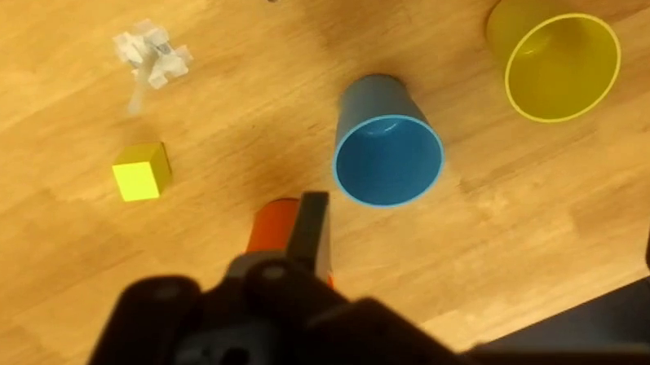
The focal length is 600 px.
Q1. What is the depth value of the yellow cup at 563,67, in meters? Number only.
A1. 0.435

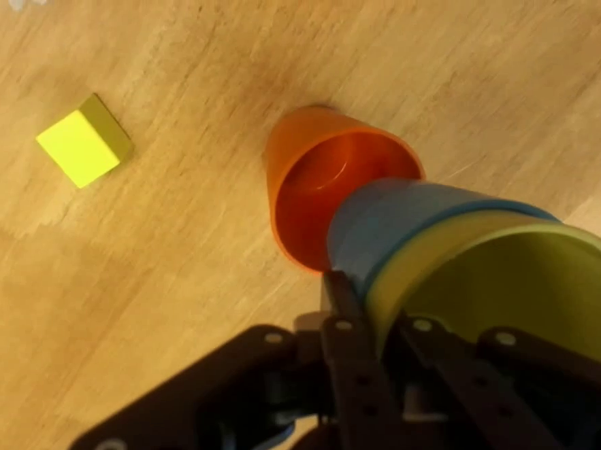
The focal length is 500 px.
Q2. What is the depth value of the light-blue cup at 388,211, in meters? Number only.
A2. 0.171

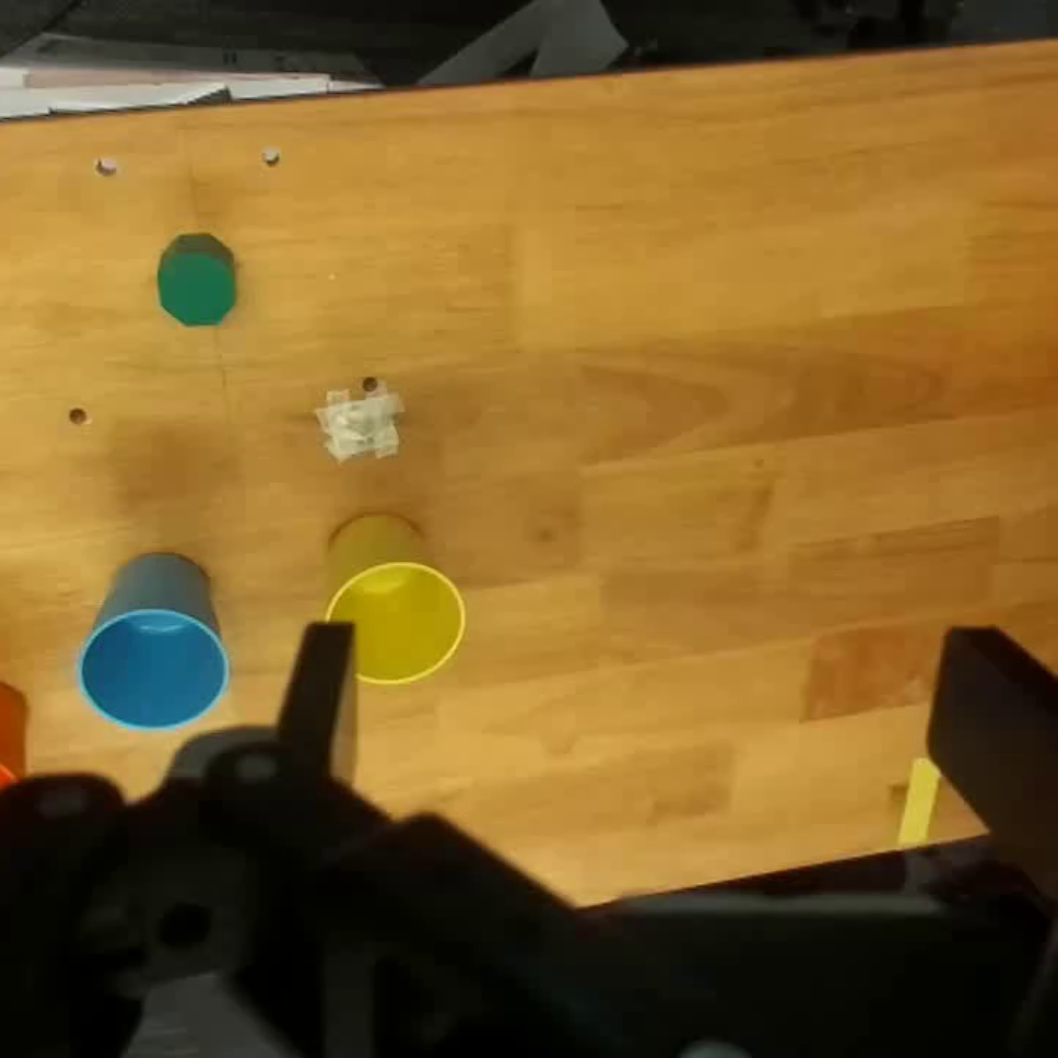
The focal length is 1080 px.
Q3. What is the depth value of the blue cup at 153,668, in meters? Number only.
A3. 0.621

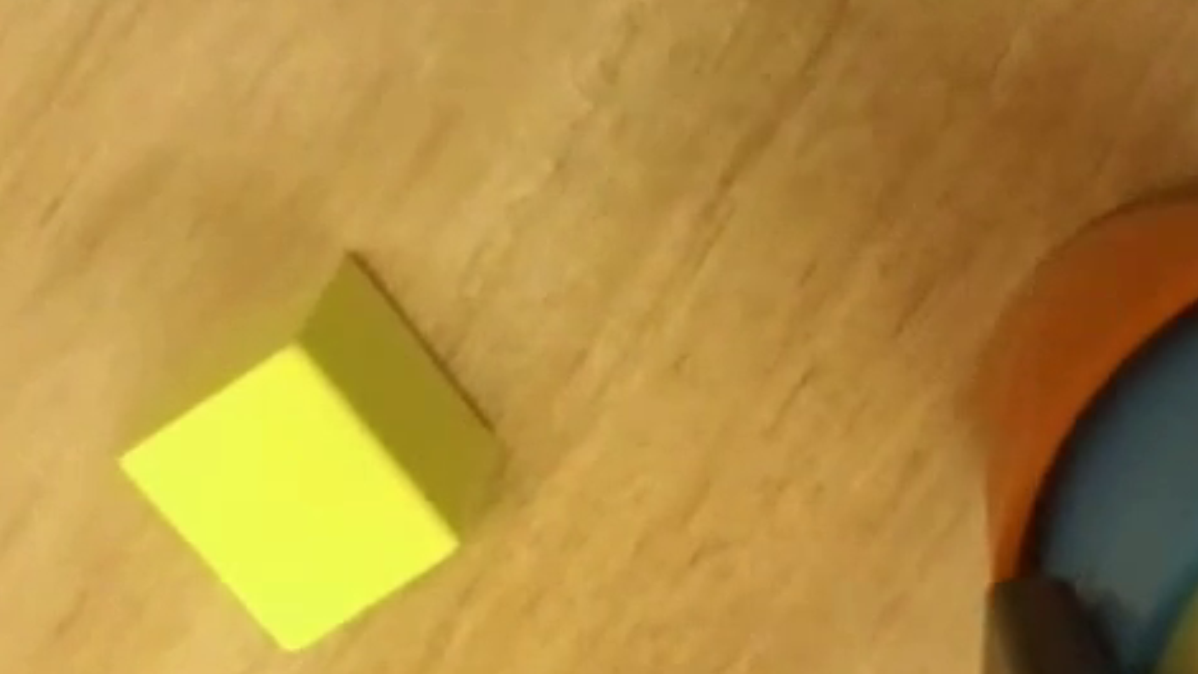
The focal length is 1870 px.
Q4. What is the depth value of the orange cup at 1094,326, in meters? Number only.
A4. 0.202

